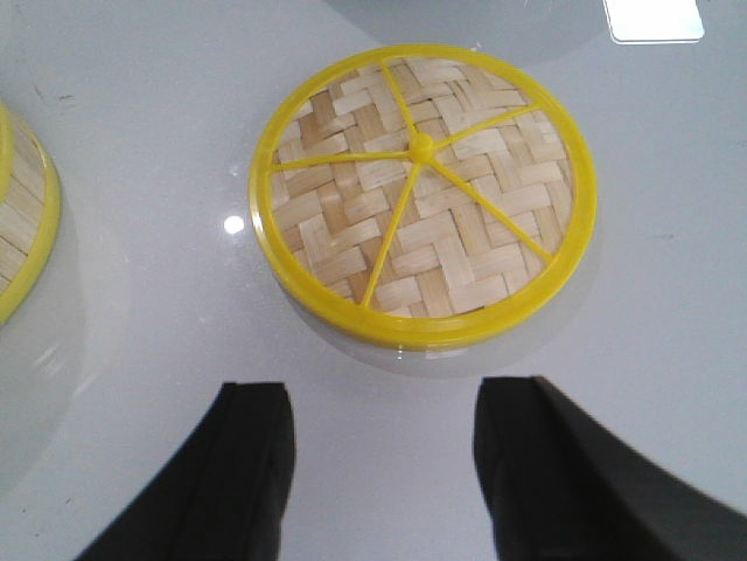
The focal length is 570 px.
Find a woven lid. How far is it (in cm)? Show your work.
Pixel: (421, 184)
Endpoints: (275, 269), (571, 121)
Size in pixels = √((571 − 275)² + (269 − 121)²) = 331 px
Real size ≈ 21.6 cm
Depth = focal length × real size / size in pixels = 570 × 21.6 / 331 = 37.2 cm
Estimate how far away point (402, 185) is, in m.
0.344
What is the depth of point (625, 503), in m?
0.074
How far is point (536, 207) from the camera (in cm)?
34.7
